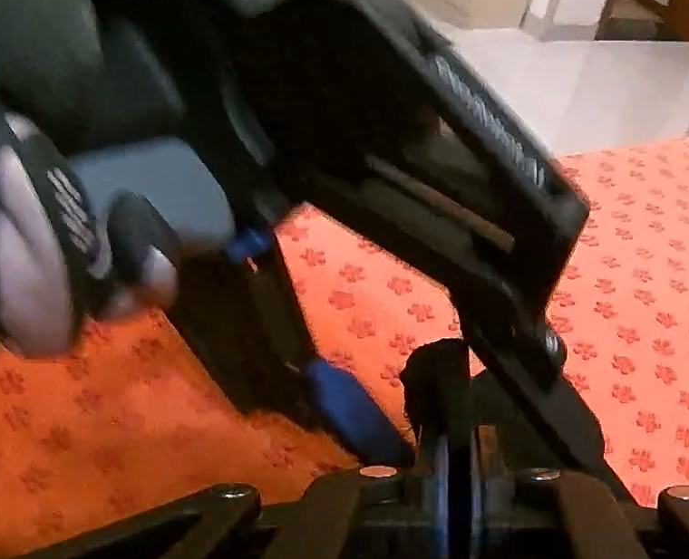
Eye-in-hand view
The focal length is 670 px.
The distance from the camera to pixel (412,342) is 28.0 centimeters.
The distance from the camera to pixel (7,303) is 11.1 centimeters.
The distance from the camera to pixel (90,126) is 13.2 centimeters.
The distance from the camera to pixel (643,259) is 34.2 centimeters.
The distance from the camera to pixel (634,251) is 34.6 centimeters.
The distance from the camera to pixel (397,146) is 15.0 centimeters.
